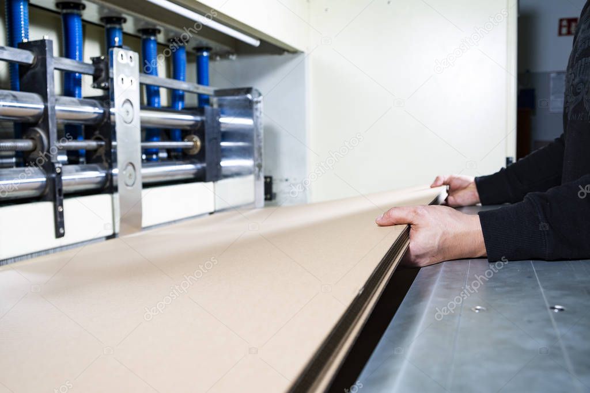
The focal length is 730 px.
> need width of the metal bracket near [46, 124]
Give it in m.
That'd be about 0.075 m.
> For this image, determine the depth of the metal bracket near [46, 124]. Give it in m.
1.699 m, roughly.
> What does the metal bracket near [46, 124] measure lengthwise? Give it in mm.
Somewhere around 460 mm.
